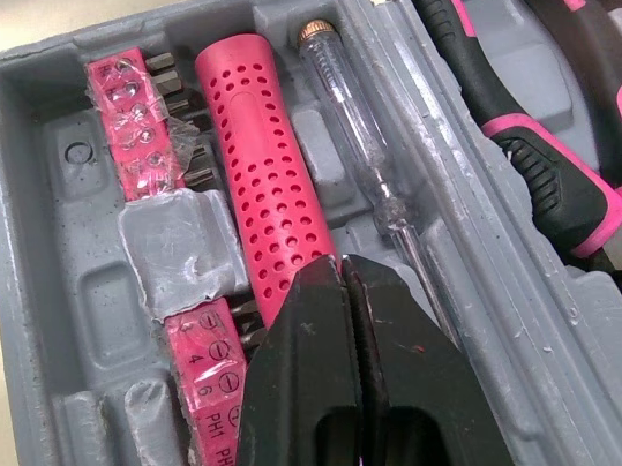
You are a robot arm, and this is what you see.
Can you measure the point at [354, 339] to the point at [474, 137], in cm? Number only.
8.2
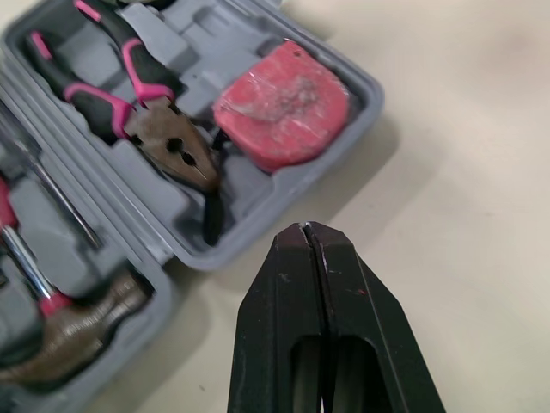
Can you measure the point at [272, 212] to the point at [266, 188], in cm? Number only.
1.3
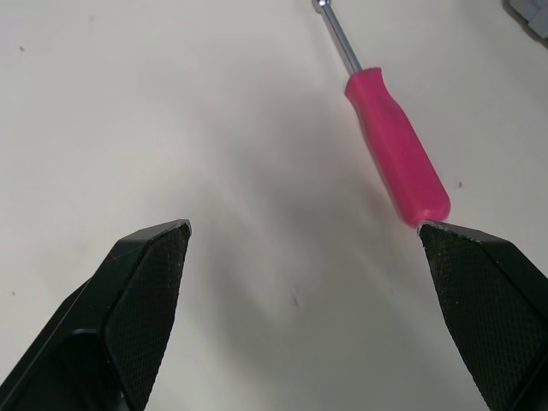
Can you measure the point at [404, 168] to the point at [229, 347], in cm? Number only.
11.0
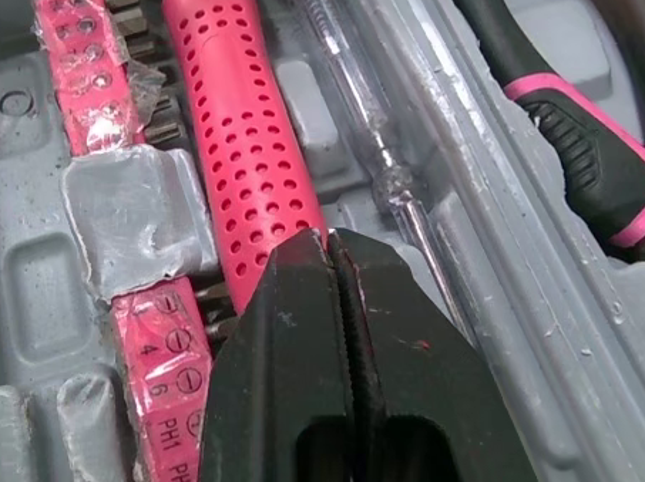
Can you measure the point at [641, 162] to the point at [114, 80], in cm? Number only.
12.1
